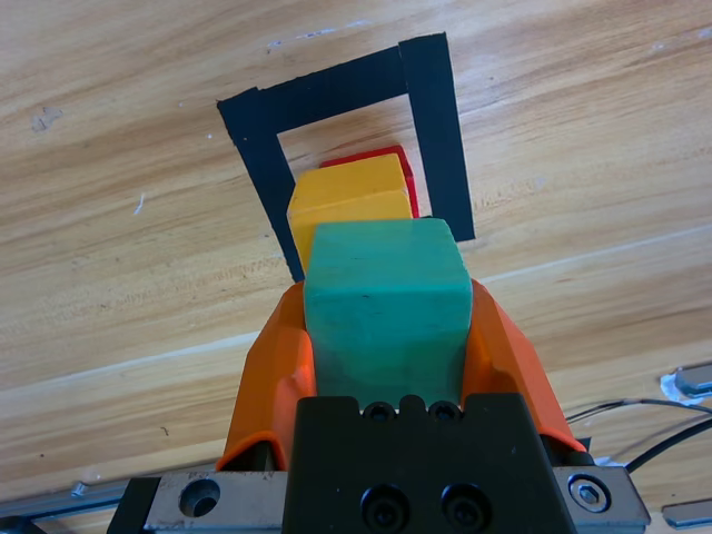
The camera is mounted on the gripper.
The spot at <503, 127> is farther from the camera than the spot at <384, 329> by 9.2 cm.
Along the camera's viewing axis, the spot at <474, 416> is 7.4 cm out.
The depth of the spot at <507, 101> is 19.5 cm.
